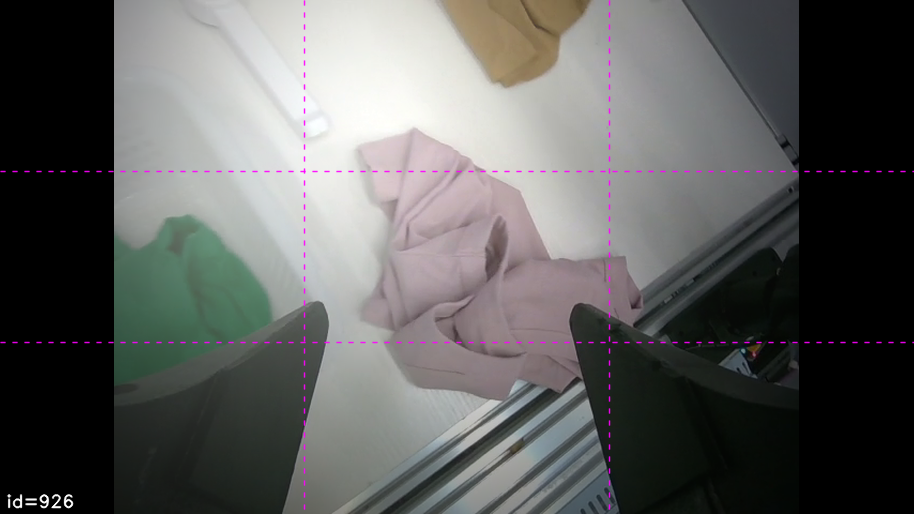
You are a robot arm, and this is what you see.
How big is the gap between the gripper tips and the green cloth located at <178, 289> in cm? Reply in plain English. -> Around 28.3 cm, I'd say.
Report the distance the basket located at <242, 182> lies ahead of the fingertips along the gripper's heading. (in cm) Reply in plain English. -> About 15.9 cm, forward only.
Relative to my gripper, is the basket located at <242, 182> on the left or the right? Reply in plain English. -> Hmm, left.
